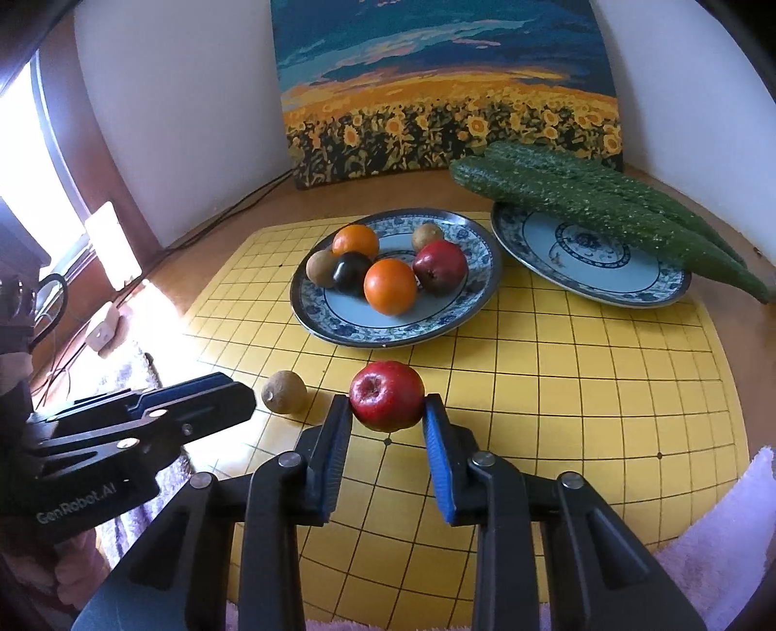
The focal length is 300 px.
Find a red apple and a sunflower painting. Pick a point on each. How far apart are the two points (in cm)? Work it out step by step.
Red apple: pixel (386, 393), depth ≈ 10.7 cm
Sunflower painting: pixel (386, 86), depth ≈ 30.5 cm
Offset in the image plane ≈ 34.5 cm
Depth offset = 30.5 - 10.7 = 19.8 cm
Straight-line distance = sqrt(offset in the image plane^2 + depth offset^2) = sqrt(34.5^2 + 19.8^2) = 39.8 cm
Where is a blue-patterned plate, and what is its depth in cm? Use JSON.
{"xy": [340, 318], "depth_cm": 19.0}
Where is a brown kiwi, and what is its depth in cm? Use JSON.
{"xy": [284, 393], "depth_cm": 14.5}
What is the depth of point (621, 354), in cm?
13.3
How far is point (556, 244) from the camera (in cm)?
19.7
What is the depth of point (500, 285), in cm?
18.7
